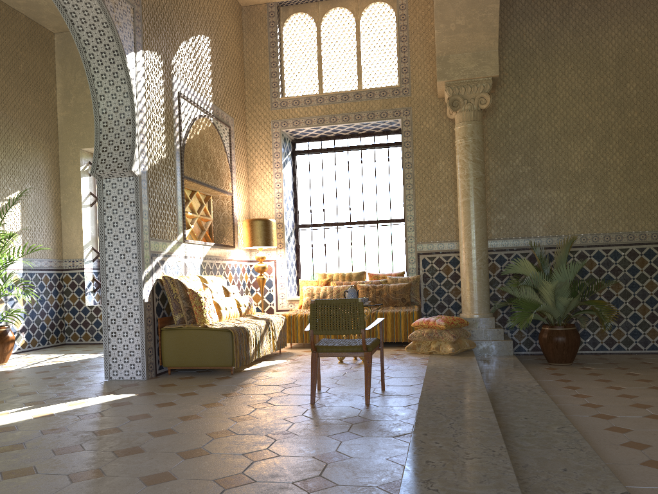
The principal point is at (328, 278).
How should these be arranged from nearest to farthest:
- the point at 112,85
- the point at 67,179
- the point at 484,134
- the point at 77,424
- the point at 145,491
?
the point at 145,491 < the point at 77,424 < the point at 112,85 < the point at 484,134 < the point at 67,179

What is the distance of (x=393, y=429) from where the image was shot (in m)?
5.35

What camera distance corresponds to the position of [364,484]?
3957 millimetres

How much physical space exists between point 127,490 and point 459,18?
1032 centimetres

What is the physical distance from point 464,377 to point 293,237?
7.16 meters

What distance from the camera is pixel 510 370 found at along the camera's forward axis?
944 centimetres

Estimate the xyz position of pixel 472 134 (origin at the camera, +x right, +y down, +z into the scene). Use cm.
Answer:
(292, -293, 1159)

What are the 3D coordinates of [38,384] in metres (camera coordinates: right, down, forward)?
(-4.42, 1.60, 8.66)

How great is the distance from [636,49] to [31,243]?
14.1 metres

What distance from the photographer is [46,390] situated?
26.5ft

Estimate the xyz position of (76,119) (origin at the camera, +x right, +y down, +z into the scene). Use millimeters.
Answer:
(-6410, -4050, 14461)

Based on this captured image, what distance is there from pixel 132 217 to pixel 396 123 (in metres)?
6.96

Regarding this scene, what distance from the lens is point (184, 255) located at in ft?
33.1

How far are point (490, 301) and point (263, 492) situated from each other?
948 cm

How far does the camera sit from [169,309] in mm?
9513

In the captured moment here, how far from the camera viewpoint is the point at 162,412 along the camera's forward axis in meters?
6.42

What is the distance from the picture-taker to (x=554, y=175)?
39.8ft

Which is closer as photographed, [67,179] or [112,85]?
[112,85]

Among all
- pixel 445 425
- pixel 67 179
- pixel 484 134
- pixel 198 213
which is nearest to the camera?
pixel 445 425

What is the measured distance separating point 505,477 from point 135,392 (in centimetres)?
537

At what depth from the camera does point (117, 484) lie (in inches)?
163

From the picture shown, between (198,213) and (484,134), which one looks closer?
(198,213)

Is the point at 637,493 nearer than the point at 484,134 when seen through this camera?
Yes
